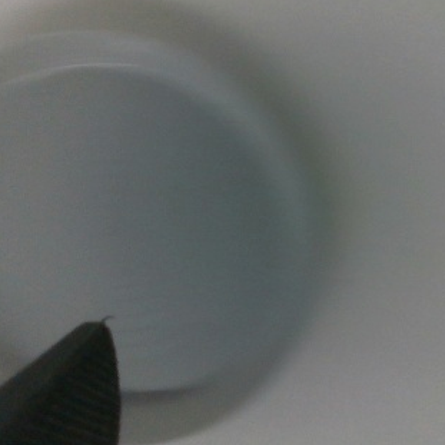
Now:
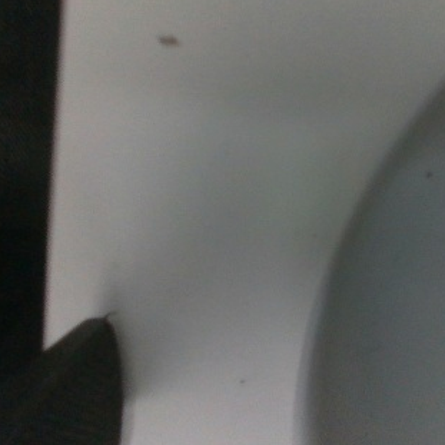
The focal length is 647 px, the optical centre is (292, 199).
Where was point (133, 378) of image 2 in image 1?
out of view
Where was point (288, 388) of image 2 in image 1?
out of view
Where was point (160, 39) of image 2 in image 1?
out of view
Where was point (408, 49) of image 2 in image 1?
out of view
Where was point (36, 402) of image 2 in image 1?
on the gripper
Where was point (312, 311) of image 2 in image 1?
out of view
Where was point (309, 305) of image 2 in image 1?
out of view
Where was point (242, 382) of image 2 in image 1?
out of view
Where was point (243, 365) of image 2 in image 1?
out of view
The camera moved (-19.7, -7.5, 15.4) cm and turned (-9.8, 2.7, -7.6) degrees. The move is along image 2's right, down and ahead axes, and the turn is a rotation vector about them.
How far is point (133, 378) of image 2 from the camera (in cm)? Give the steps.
In image 1: out of view, so can't triangulate
Depth ≈ 13.4 cm
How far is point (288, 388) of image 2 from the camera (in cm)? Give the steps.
In image 1: out of view, so can't triangulate
Depth ≈ 13.5 cm
